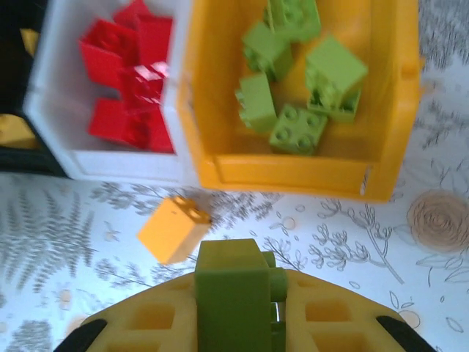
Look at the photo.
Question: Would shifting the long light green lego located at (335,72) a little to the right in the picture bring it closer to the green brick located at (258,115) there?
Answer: no

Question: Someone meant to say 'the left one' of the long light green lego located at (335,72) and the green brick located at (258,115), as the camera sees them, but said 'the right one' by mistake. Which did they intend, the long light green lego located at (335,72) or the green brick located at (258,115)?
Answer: the green brick

